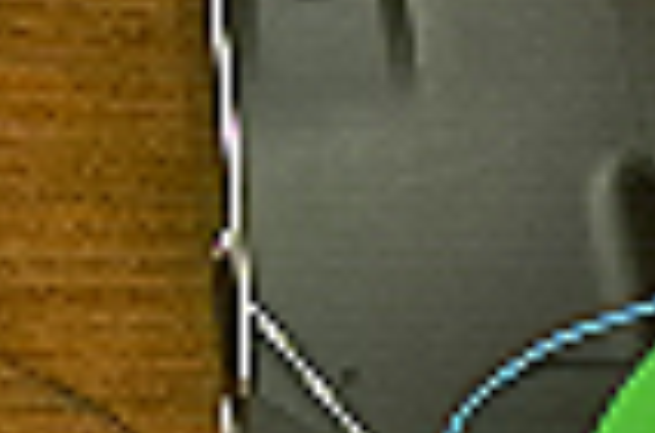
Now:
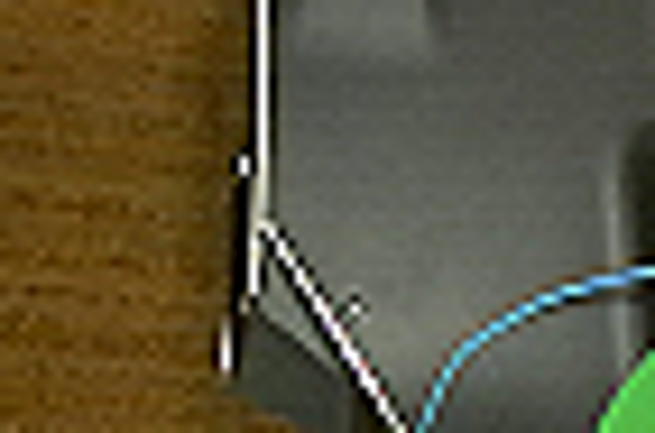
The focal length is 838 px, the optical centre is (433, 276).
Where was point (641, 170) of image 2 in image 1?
[620, 202]
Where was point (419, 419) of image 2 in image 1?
out of view
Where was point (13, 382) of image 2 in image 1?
out of view
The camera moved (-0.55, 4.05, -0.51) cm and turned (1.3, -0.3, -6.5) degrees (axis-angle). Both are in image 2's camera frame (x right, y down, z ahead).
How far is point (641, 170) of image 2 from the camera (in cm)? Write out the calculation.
In image 1: (620, 202)
Lens distortion: small
Corrected for the turn = (620, 202) rotated by (-1.3, 0.3, 6.5) degrees = (630, 243)
Disparity in y = 243 - 170 = 73 px
Pixels from centre = 243 - 276 = -33 px
Depth = (focal length × move down - pixels from centre × move ahead) / disparity = (838 × 4.05 - (-33) × (-0.51)) / 73 = (3393.9 - 16.83) / 73 = 3377.07 / 73 = 46.3 cm
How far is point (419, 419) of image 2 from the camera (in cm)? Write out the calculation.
In image 1: out of view, so can't triangulate
Depth by eye ≈ 40.2 cm
